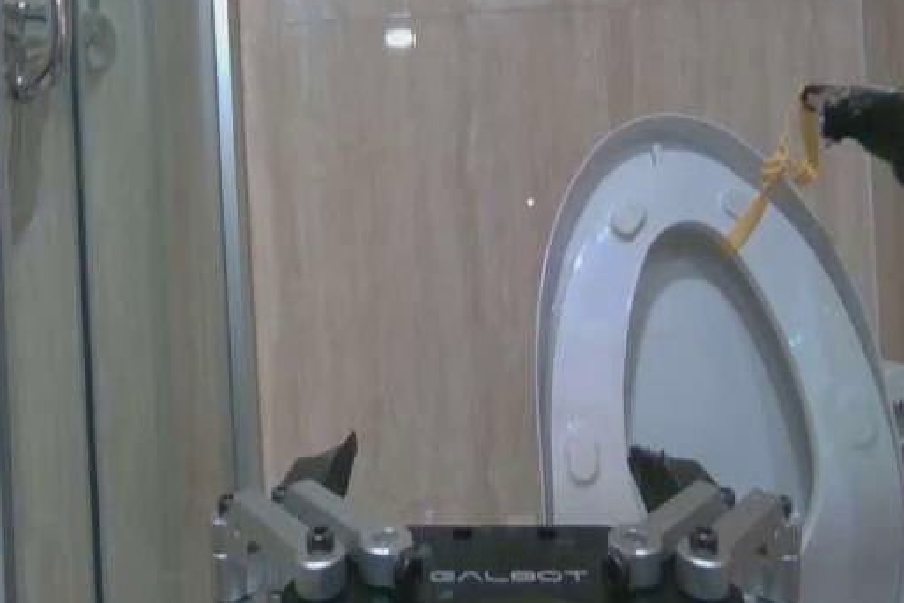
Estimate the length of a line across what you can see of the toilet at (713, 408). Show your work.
Actual size ≈ 37.4 cm
Endpoints: (537, 420), (886, 397)
Size in the image = √((886 - 537)² + (420 - 397)²) = 350 px
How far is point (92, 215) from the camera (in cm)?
51.0
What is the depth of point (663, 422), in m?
0.67
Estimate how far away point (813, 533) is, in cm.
57.4
